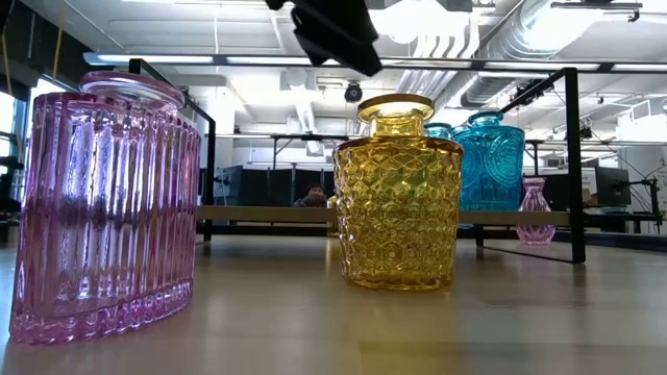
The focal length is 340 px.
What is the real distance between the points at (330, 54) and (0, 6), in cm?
39.3
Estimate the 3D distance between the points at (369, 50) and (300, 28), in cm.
5.9
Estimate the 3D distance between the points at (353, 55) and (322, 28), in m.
0.036
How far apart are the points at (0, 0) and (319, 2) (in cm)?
40.5
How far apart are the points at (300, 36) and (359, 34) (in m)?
0.077
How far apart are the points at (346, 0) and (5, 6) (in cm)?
41.9
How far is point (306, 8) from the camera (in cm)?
19.5
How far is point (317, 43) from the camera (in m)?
0.241
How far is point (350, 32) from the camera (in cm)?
19.0
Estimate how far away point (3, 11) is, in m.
0.371
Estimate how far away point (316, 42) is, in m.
0.242
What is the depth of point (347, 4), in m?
0.189
